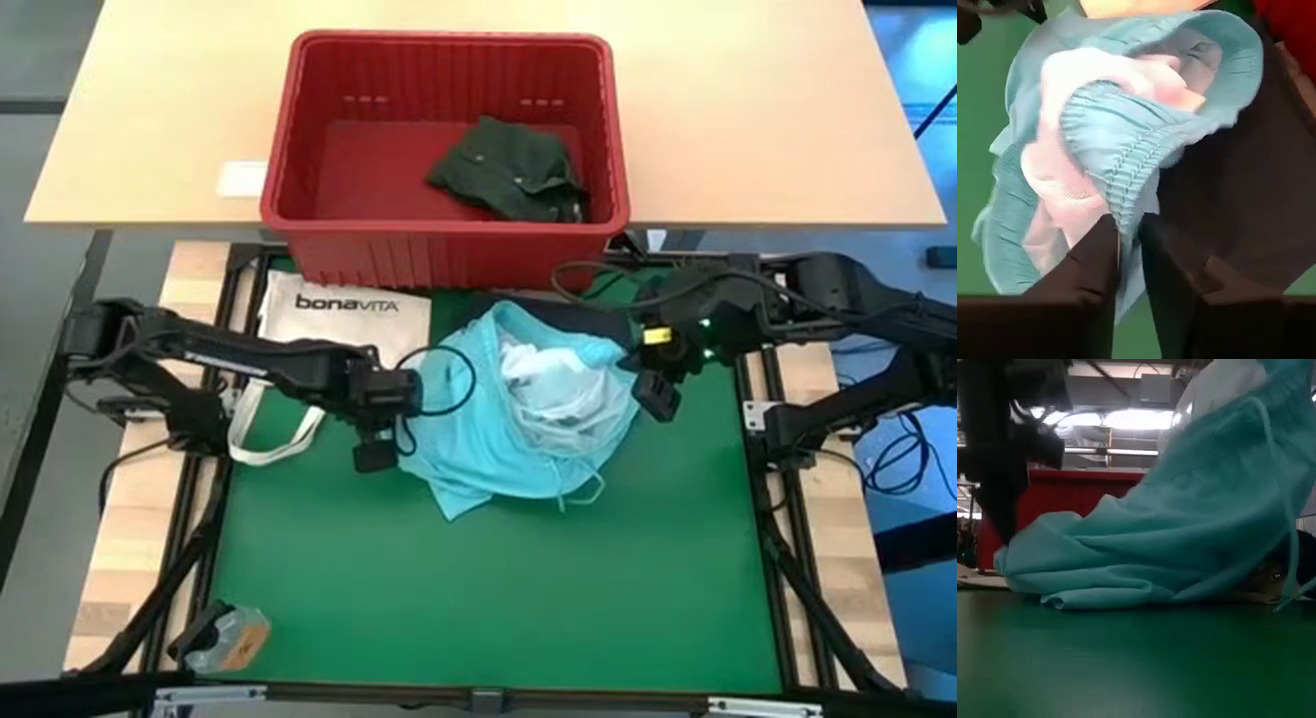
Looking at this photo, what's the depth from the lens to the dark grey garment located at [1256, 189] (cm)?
34.1
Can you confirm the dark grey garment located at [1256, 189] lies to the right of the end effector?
yes
